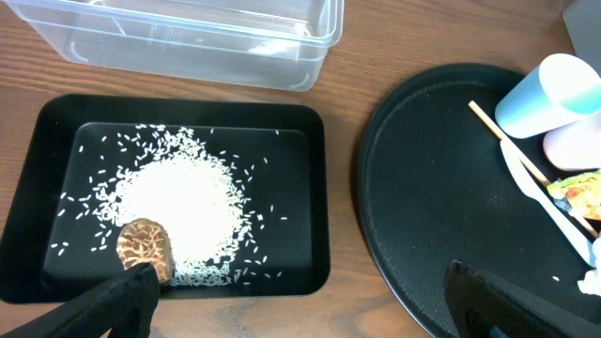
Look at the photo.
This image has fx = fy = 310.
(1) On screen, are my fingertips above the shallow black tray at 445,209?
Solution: nope
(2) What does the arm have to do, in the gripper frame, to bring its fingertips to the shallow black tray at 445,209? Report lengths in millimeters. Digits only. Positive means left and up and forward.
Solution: -161, -120, 218
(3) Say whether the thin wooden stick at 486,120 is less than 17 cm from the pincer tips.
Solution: nope
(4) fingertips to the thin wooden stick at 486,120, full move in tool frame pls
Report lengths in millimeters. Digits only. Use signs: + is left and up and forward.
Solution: -235, -42, 304
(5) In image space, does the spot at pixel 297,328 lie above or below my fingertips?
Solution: below
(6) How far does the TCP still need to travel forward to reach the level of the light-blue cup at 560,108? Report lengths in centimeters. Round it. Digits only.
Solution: 24
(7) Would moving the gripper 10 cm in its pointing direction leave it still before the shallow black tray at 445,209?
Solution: yep
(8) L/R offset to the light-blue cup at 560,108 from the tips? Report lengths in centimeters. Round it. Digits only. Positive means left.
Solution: -27
